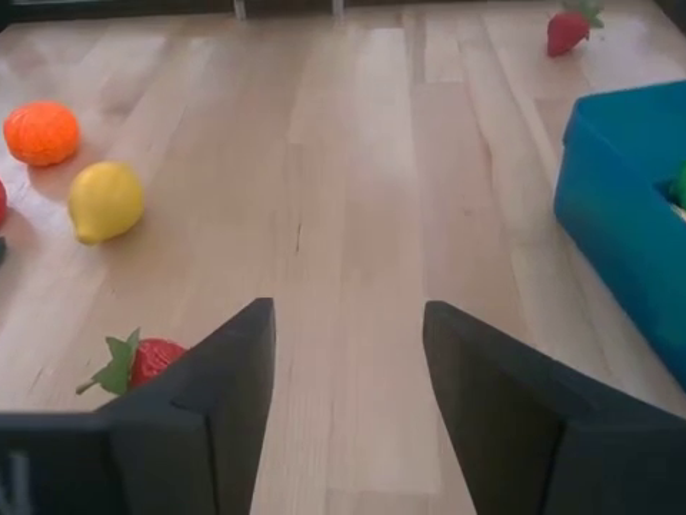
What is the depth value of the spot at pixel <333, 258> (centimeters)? 27.5
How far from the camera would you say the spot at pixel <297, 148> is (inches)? 13.6
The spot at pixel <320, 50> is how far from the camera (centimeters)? 44.6
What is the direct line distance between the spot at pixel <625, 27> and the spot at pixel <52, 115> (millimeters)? 504
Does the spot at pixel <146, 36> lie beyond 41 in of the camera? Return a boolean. false
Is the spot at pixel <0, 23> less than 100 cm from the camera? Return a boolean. true
